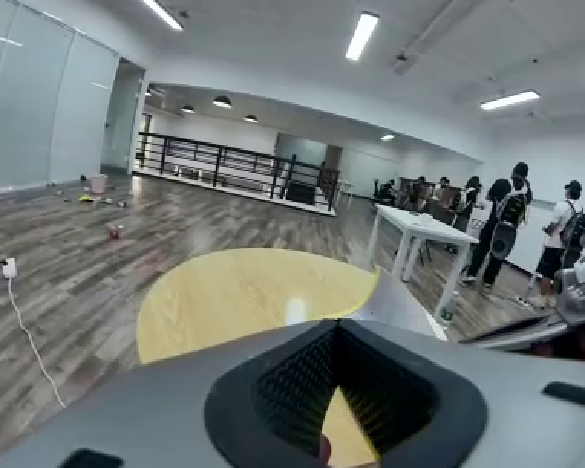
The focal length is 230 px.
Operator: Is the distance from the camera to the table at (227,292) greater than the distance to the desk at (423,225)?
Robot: no
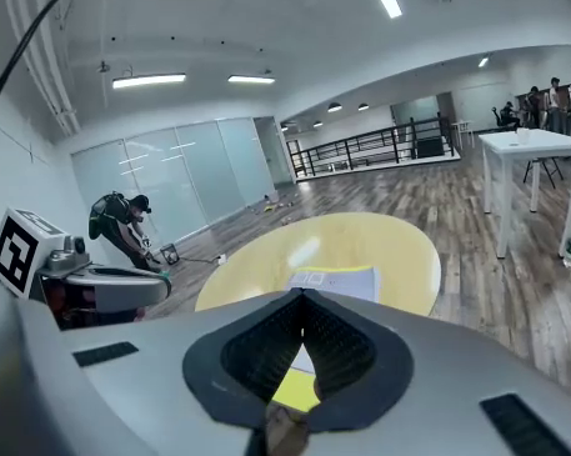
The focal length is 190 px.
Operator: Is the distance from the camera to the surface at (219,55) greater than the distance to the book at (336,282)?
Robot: yes
